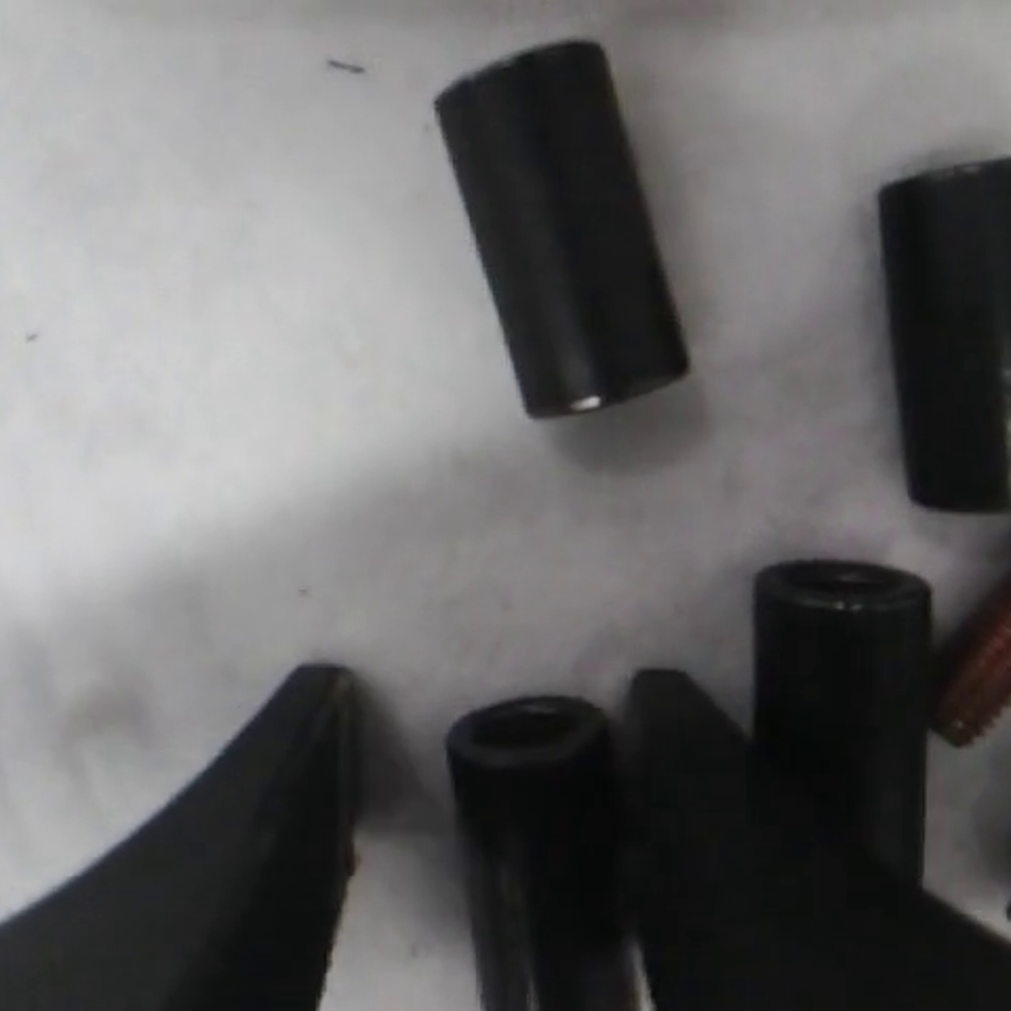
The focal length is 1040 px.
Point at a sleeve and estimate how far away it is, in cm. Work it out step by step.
Pixel: (529, 845)
Edges: (467, 866), (622, 849)
Apparent size = √((622 - 467)² + (866 - 849)²) = 156 px
Actual size ≈ 1.6 cm
Depth = focal length × actual size / apparent size = 1040 × 1.6 / 156 = 10.7 cm
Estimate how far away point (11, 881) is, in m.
0.12
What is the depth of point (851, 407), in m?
0.11
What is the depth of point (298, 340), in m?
0.11
